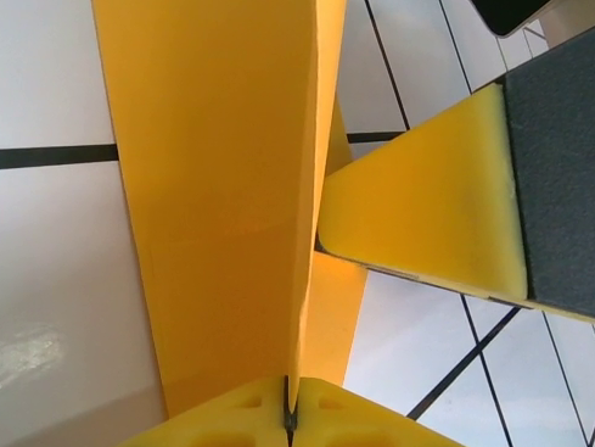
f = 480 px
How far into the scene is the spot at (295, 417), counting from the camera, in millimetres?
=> Its depth is about 74 mm.
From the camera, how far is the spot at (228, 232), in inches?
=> The spot at (228, 232) sits about 4.8 in away.
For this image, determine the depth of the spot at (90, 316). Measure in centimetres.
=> It's about 9.4 cm away.
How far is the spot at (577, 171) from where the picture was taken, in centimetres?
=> That's 7.4 cm.
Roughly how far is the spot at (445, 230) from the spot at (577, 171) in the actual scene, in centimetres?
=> They're about 2.2 cm apart.
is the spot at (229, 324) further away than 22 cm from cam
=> No
